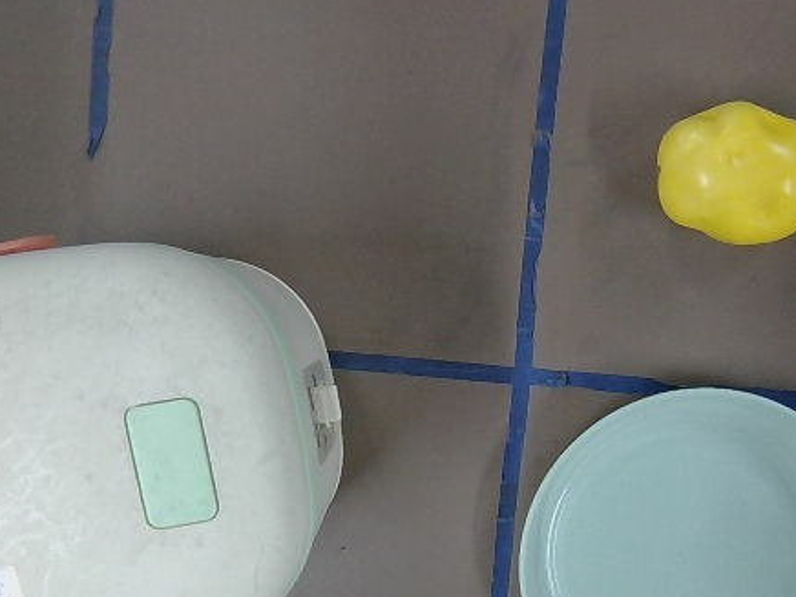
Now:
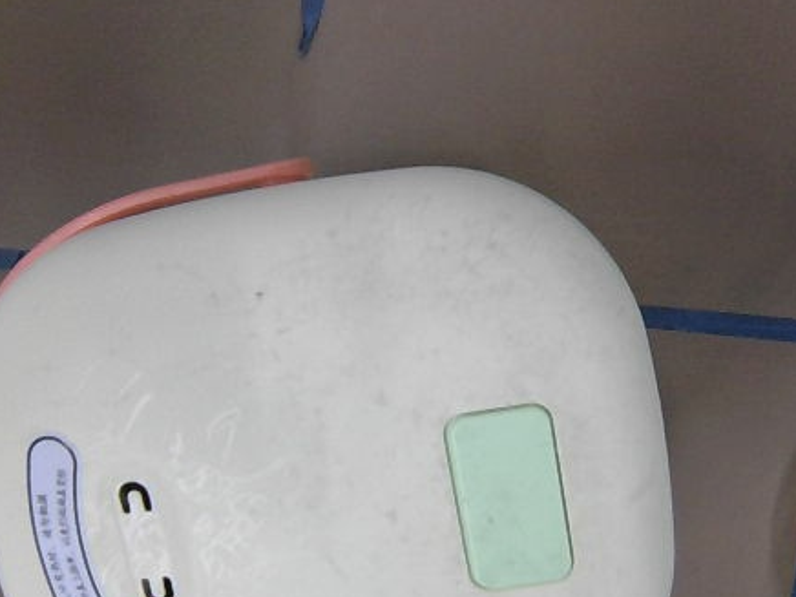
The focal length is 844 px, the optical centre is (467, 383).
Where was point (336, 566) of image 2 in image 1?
[50, 515]
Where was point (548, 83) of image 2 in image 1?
[284, 184]
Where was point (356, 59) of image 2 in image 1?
[134, 163]
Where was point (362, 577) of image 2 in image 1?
[68, 523]
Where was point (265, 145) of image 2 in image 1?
[60, 227]
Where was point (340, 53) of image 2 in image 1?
[121, 159]
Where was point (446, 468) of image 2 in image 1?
[126, 442]
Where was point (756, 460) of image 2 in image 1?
[457, 475]
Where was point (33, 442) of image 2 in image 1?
out of view
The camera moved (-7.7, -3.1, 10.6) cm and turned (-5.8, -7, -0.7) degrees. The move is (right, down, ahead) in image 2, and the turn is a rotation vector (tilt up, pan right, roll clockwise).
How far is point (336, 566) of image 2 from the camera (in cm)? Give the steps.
Same point in image 1: (50, 515)
Lens distortion: small
Corrected for the turn = (50, 515) rotated by (5.8, 7, 0.7) degrees = (174, 420)
Parallax in x = 174 − 336 = -162 px
Pixels from centre = 174 − 467 = -293 px
Depth = (focal length × move right − pixels from centre × move ahead) / parallax = (844 × (-7.7) − (-293) × 10.6) / (-162) = (-6498.8 − (-3105.8)) / (-162) = -3393 / (-162) = 20.9 cm
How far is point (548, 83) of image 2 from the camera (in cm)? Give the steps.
Same point in image 1: (284, 184)
Lens distortion: small
Corrected for the turn = (284, 184) rotated by (5.8, 7, 0.7) degrees = (389, 94)
Parallax in x = 389 − 548 = -159 px
Pixels from centre = 389 − 467 = -78 px
Depth = (focal length × move right − pixels from centre × move ahead) / parallax = (844 × (-7.7) − (-78) × 10.6) / (-159) = (-6498.8 − (-826.8)) / (-159) = -5672 / (-159) = 35.7 cm
